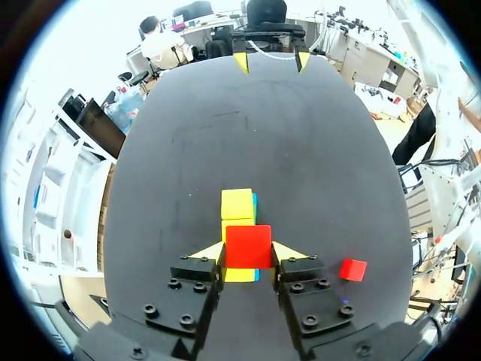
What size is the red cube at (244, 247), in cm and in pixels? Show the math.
Real size ≈ 3.1 cm
Edges: (225, 247), (272, 247)
Size in the image = 272 - 225 = 47 px
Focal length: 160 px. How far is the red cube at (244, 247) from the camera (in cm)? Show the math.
Depth = focal length * real size / size in the image = 160 * 3.1 / 47 = 10.6 cm
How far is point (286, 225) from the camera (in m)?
0.228
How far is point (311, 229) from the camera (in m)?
0.221
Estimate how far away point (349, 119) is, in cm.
30.0
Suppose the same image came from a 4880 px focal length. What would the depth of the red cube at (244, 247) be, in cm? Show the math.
Depth = focal length * real size / size in the image = 4880 * 3.1 / 47 = 321.9 cm
